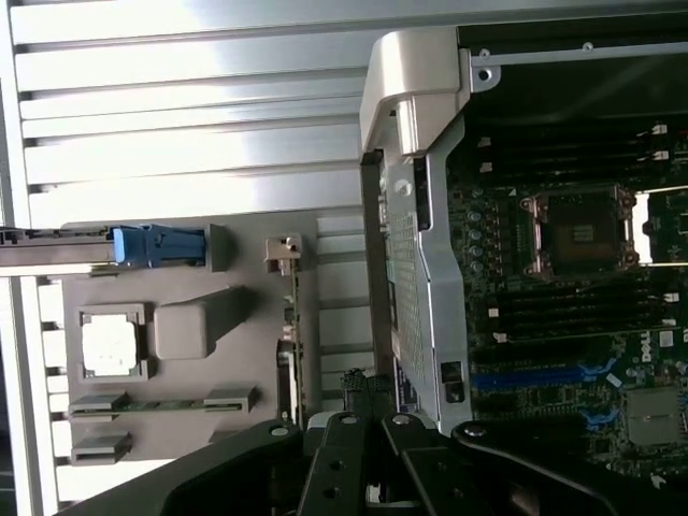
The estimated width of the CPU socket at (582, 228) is 8.4 cm.
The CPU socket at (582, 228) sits 34.9 cm from the camera.
